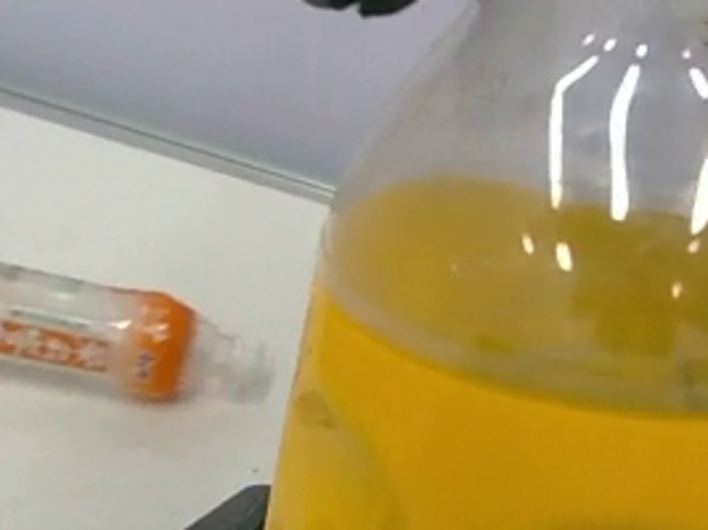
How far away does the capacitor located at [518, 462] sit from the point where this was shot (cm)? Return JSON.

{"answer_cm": null}

How far away from the viewer does the point at [181, 46] sit (cm)? Return JSON.

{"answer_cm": 96.2}

Give the pixel coordinates of an orange drink bottle. Return JSON.

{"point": [33, 321]}

